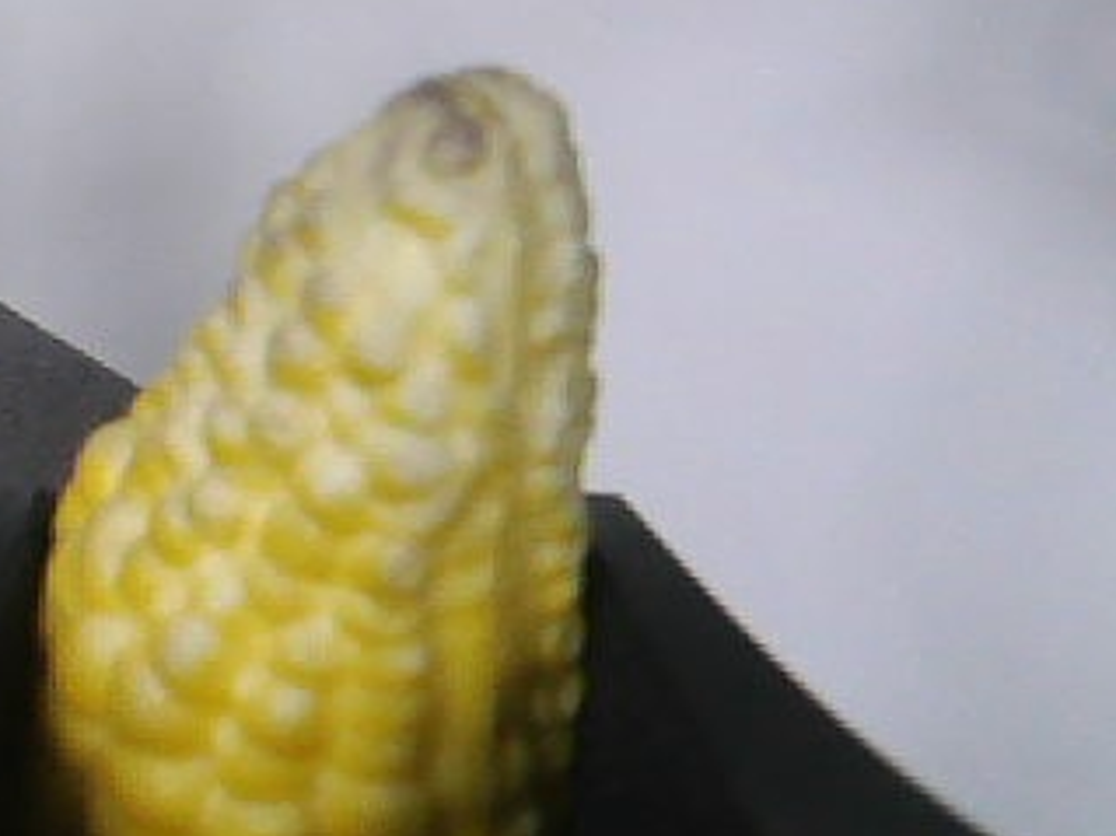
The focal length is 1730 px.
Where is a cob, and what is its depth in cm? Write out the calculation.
Location: (316, 624)
Endpoints: (53, 554), (579, 611)
Apparent size = sqrt((579 - 53)**2 + (611 - 554)**2) = 529 px
Actual size ~ 3.1 cm
Depth = focal length * actual size / apparent size = 1730 * 3.1 / 529 = 10.1 cm
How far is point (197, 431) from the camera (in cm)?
10.1
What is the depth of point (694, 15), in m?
0.513
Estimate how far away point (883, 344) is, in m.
0.522
